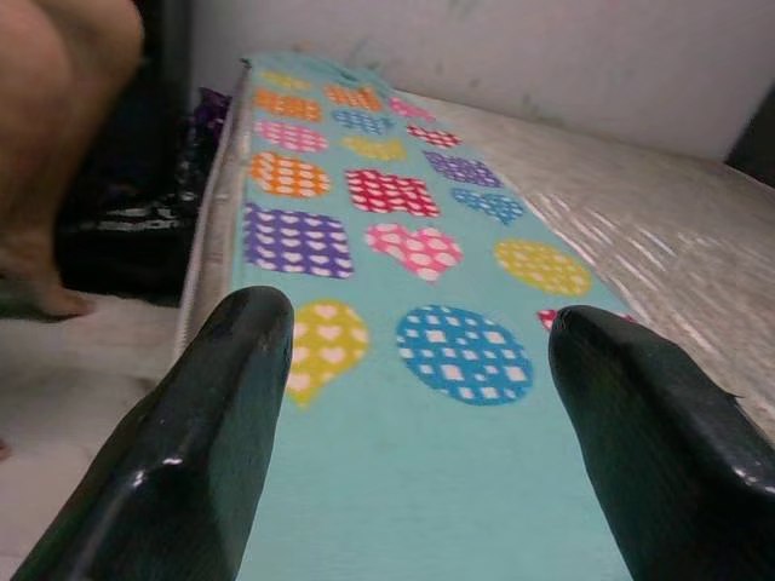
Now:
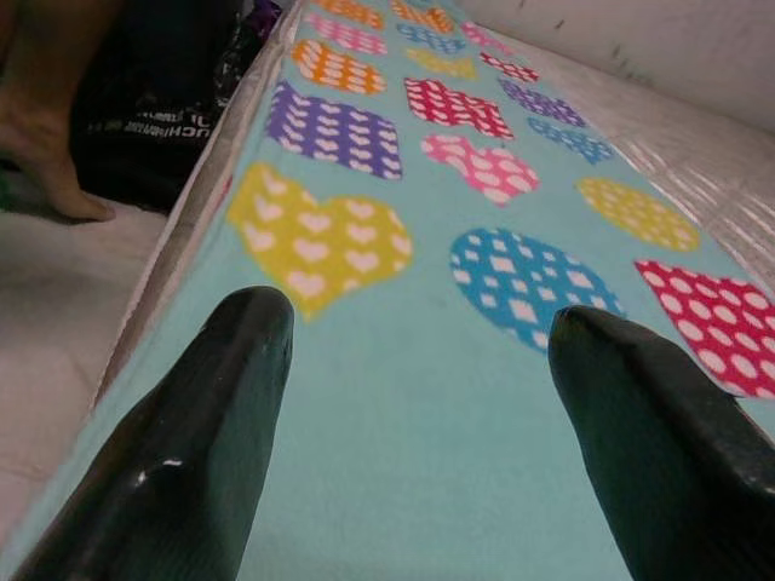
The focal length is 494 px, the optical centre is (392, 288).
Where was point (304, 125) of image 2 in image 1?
[272, 240]
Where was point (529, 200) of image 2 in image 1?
[455, 273]
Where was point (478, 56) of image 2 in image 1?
[406, 130]
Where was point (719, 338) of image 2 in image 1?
hidden
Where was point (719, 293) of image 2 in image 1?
hidden
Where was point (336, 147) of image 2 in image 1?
[299, 257]
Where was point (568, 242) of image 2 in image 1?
[485, 306]
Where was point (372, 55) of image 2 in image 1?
[315, 152]
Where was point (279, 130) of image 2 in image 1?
[255, 253]
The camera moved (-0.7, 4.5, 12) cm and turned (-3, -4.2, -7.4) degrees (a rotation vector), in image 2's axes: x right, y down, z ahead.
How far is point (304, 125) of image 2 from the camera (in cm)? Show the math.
In image 1: (272, 240)
Lens distortion: small
With the camera's turn undone = (272, 240) rotated by (3, 4.2, 7.4) degrees = (318, 202)
Parallax in y = 202 − 125 = 77 px
Pixels from centre = 202 − 288 = -86 px
Depth = (focal length × move down − pixels from centre × move ahead) / parallax = (494 × 4.5 − (-86) × 12) / 77 = (2223 − (-1032)) / 77 = 3255 / 77 = 42.3 cm
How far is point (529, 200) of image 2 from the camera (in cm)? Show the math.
In image 1: (455, 273)
Lens distortion: small
With the camera's turn undone = (455, 273) rotated by (3, 4.2, 7.4) degrees = (495, 257)
Parallax in y = 257 − 200 = 57 px
Pixels from centre = 257 − 288 = -31 px
Depth = (focal length × move down − pixels from centre × move ahead) / parallax = (494 × 4.5 − (-31) × 12) / 57 = (2223 − (-372)) / 57 = 2595 / 57 = 45.5 cm
